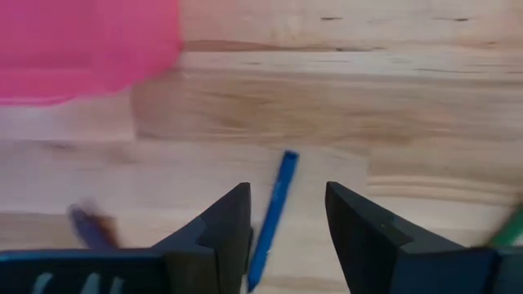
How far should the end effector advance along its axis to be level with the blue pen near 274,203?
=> It's 2.5 centimeters.
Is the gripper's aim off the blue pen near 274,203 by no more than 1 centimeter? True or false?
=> false
